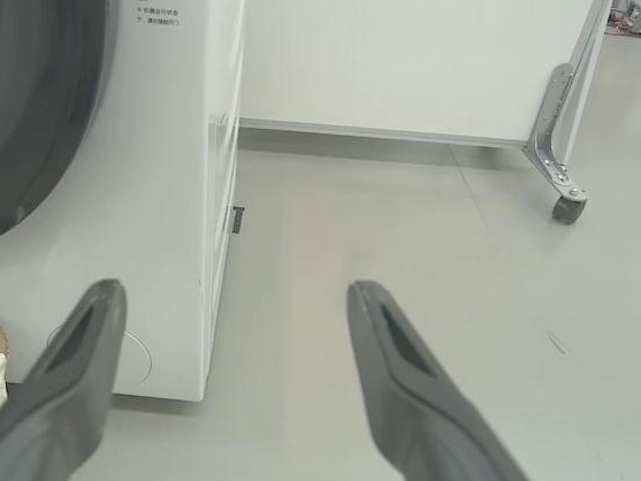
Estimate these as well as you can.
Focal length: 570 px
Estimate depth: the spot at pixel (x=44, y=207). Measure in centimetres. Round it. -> Approximately 44 centimetres.
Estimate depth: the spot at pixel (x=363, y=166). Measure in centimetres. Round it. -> Approximately 118 centimetres.
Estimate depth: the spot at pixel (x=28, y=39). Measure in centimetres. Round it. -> Approximately 34 centimetres.
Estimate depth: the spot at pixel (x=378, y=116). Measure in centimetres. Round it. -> Approximately 112 centimetres.
